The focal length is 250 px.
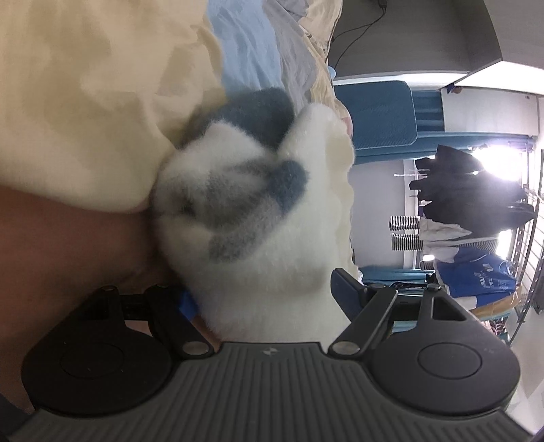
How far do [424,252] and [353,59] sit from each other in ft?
4.395

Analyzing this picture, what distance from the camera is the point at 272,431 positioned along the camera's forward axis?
3.6 centimetres

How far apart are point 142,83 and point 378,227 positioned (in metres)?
2.501

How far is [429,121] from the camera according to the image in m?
1.746

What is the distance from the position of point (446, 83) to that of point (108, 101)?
1.881 meters

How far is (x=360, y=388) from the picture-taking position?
0.152 feet

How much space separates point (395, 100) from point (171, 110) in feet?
4.461

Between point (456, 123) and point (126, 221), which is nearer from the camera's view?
point (126, 221)

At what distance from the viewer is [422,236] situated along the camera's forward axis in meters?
1.598

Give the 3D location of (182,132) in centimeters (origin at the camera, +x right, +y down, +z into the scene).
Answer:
(-4.7, -4.3, 12.3)

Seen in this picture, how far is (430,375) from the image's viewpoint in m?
0.045

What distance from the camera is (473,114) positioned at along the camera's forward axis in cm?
151.8

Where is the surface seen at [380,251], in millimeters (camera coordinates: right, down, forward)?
(1086, 355, 2441)

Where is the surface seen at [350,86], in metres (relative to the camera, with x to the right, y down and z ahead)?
(0.405, -0.679, 1.195)

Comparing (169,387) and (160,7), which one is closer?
(169,387)

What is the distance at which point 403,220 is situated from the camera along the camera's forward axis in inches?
78.96

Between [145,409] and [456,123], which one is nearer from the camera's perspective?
[145,409]

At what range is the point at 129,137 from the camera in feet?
0.279

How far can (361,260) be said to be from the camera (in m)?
2.559

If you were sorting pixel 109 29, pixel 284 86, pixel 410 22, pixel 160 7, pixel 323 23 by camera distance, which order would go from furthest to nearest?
1. pixel 410 22
2. pixel 323 23
3. pixel 284 86
4. pixel 160 7
5. pixel 109 29

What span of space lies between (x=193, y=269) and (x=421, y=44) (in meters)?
1.480

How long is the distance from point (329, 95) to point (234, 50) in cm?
36.8

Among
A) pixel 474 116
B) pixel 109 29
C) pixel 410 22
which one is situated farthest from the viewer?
pixel 474 116
